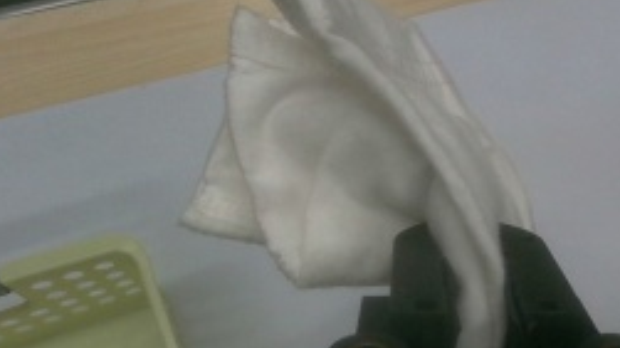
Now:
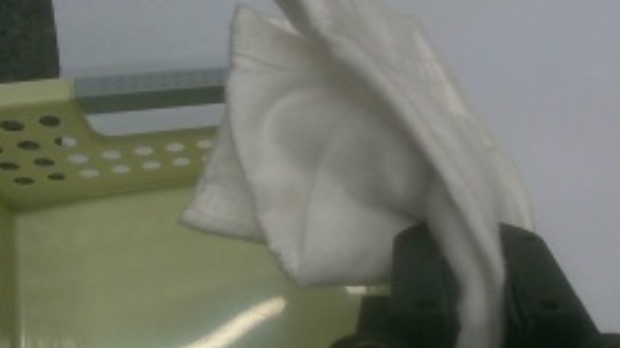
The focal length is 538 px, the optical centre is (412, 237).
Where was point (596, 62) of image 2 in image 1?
hidden
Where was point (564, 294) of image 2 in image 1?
on the gripper
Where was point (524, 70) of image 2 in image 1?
hidden
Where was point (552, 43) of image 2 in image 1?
hidden
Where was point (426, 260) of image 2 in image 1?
on the gripper
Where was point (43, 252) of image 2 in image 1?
out of view
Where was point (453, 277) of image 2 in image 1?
on the gripper
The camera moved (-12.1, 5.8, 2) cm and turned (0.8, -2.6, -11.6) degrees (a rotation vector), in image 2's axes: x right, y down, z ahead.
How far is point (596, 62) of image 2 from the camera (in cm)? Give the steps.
In image 1: hidden, so can't triangulate
Depth by eye ≈ 39.9 cm
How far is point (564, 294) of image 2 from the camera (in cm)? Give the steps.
In image 1: it moves with the camera, so can't triangulate
Depth by eye ≈ 8.2 cm
